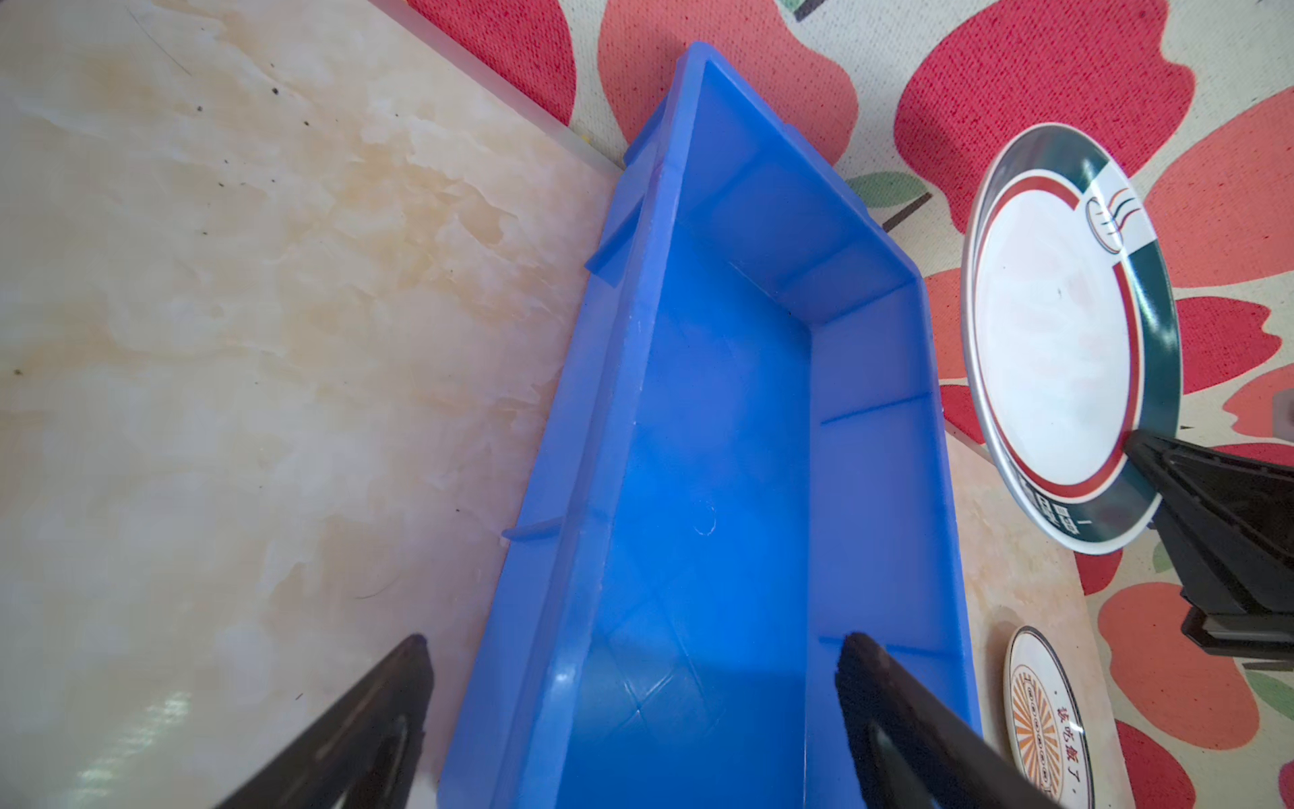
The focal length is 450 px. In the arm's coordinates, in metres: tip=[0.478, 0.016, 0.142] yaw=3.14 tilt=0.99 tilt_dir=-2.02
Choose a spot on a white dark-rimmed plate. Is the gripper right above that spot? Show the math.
White dark-rimmed plate: pixel (1067, 293)
Spot straight below the gripper: (566, 646)
Error right in the picture ≈ 0.238 m
Error up in the picture ≈ 0.144 m
Picture right, in the arm's axes = (cos(yaw), sin(yaw)) = (cos(3.14), sin(3.14)) = (-1.000, 0.002)
Picture up, in the arm's axes = (-sin(yaw), cos(yaw)) = (-0.002, -1.000)
Move = error right * picture right + error up * picture up = 0.238 * (-1.000, 0.002) + 0.144 * (-0.002, -1.000) = (-0.238, -0.144) m
New position = tip + move = (0.478, 0.016) + (-0.238, -0.144) = (0.240, -0.128) m
Distance to move = sqrt((-0.238)^2 + (-0.144)^2) = 0.278 m
Lined up (within 0.02 m)? 0.278 >= 0.02, so no
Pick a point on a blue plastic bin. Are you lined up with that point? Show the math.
Blue plastic bin: pixel (734, 526)
Spot straight below the gripper: (566, 646)
Error right in the picture ≈ 0.158 m
Error up in the picture ≈ 0.048 m
Picture right, in the arm's axes = (cos(yaw), sin(yaw)) = (cos(3.14), sin(3.14)) = (-1.000, 0.002)
Picture up, in the arm's axes = (-sin(yaw), cos(yaw)) = (-0.002, -1.000)
Move = error right * picture right + error up * picture up = 0.158 * (-1.000, 0.002) + 0.048 * (-0.002, -1.000) = (-0.158, -0.048) m
New position = tip + move = (0.478, 0.016) + (-0.158, -0.048) = (0.320, -0.032) m
Distance to move = sqrt((-0.158)^2 + (-0.048)^2) = 0.165 m
Lined up (within 0.02 m)? 0.165 >= 0.02, so no
